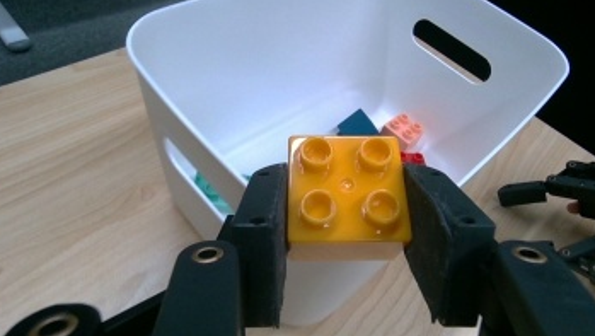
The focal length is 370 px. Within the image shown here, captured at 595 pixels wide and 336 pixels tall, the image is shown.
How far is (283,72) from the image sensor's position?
1.074 ft

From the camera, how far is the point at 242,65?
0.941 ft

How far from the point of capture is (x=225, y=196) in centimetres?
17.5

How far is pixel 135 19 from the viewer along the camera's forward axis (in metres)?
1.487

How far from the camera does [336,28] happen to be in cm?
33.6

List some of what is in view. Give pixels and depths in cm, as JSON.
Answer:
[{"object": "yellow brick", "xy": [348, 193], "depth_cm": 9.8}]

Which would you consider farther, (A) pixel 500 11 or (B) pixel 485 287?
(A) pixel 500 11

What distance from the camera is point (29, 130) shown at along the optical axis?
0.324m

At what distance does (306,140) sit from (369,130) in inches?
10.12

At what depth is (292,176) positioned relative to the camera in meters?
0.101

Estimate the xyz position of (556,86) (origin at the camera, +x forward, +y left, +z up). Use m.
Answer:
(0.231, -0.166, 0.053)

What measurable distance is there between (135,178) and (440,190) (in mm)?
283

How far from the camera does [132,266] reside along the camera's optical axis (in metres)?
0.268

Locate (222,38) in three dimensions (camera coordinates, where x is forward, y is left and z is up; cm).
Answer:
(25.4, 5.1, 8.8)

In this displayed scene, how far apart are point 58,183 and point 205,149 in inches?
8.13

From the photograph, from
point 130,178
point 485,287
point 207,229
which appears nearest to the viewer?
point 485,287

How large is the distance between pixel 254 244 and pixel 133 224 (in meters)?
0.245

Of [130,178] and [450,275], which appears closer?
[450,275]
